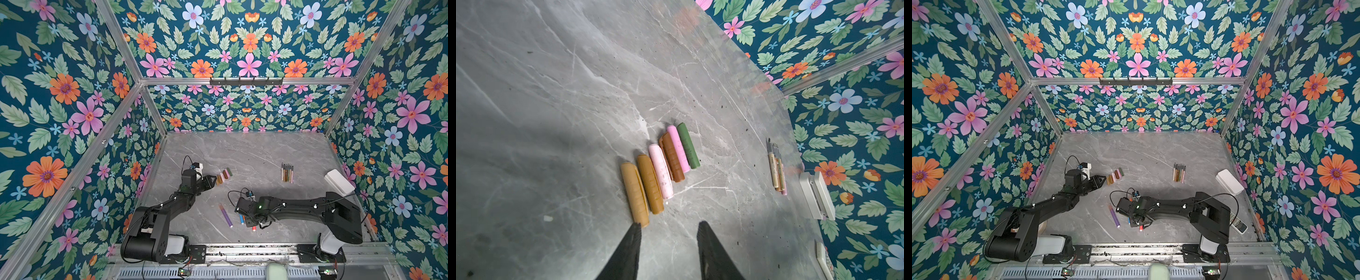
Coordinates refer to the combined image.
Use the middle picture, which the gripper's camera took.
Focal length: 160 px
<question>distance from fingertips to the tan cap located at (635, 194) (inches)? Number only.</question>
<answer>2.4</answer>
